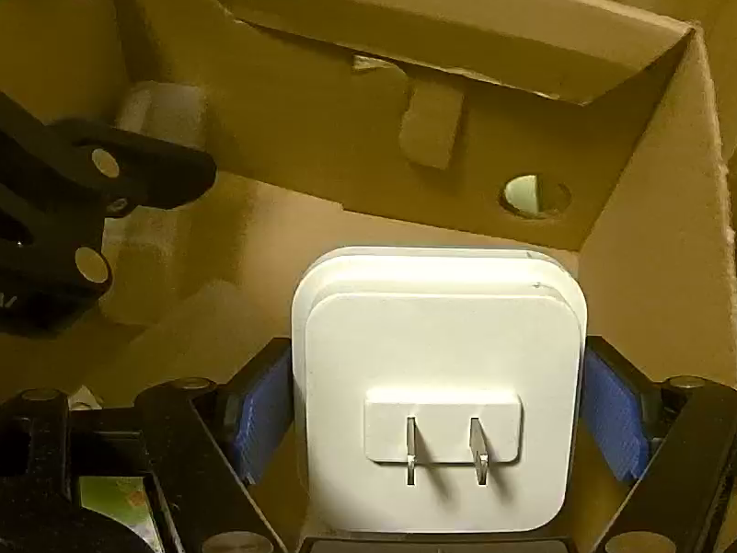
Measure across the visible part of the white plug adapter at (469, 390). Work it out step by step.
True size ≈ 4.8 cm
Edges: (295, 390), (578, 390)
Size in pixels = 578 - 295 = 283 px
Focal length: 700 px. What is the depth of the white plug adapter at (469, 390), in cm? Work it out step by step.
Depth = focal length · true size / size in pixels = 700 · 4.8 / 283 = 11.9 cm
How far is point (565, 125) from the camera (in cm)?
24.9
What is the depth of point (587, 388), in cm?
11.7
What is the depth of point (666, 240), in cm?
19.7
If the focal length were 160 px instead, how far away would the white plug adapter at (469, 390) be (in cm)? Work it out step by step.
Depth = focal length · true size / size in pixels = 160 · 4.8 / 283 = 2.7 cm
